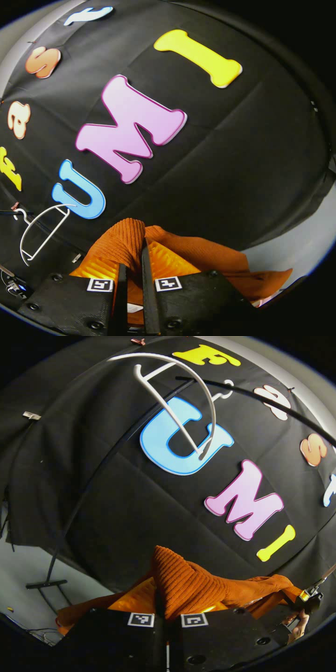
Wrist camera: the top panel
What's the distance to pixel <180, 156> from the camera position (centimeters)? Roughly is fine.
49 cm
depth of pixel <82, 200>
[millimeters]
588 mm
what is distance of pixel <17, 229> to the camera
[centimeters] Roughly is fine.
59 cm
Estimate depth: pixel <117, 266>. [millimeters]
82 mm
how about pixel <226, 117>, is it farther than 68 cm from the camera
No
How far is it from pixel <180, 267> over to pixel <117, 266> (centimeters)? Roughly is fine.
5 cm
